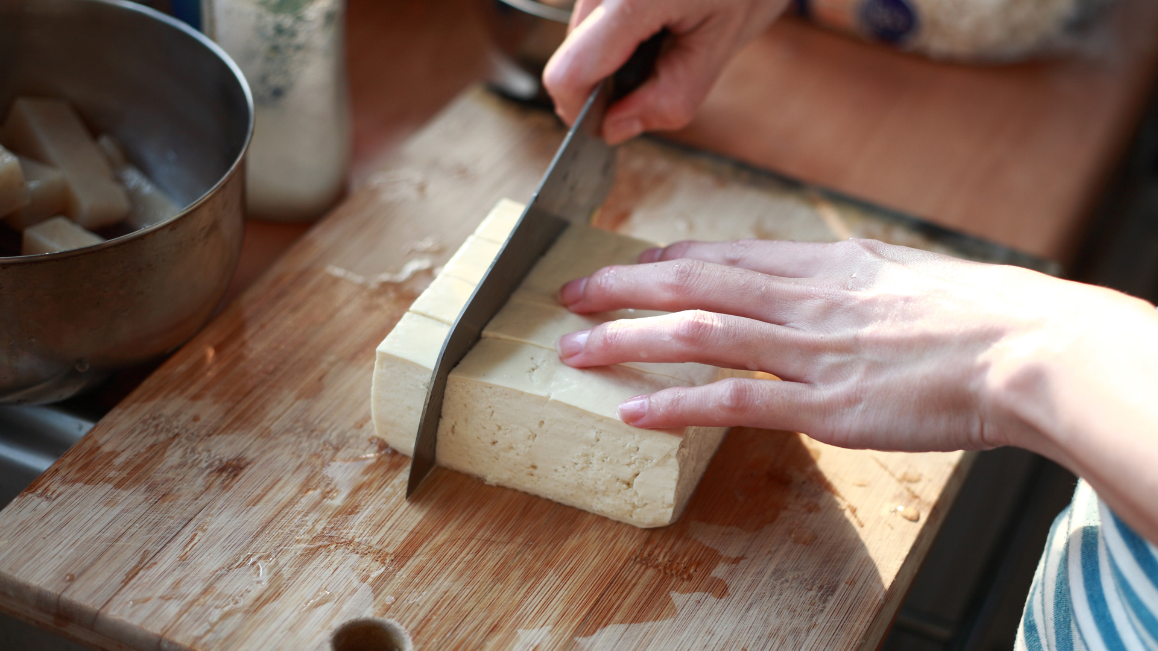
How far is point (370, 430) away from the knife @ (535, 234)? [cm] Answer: Taking depth into account, point (370, 430) and the knife @ (535, 234) are 9.6 centimeters apart.
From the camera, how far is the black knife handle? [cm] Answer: The estimated depth of the black knife handle from the camera is 52.4 centimeters.
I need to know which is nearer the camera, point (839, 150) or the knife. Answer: For point (839, 150) versus the knife, closer to the camera is the knife.
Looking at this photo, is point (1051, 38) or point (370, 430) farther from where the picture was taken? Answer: Of the pair point (1051, 38) and point (370, 430), the one farther out is point (1051, 38).
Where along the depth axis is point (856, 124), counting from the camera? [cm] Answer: Seen from the camera, point (856, 124) lies at a depth of 66.2 centimeters.
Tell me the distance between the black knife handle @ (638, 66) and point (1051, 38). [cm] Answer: distance from the black knife handle @ (638, 66) to point (1051, 38) is roughly 30.0 centimeters
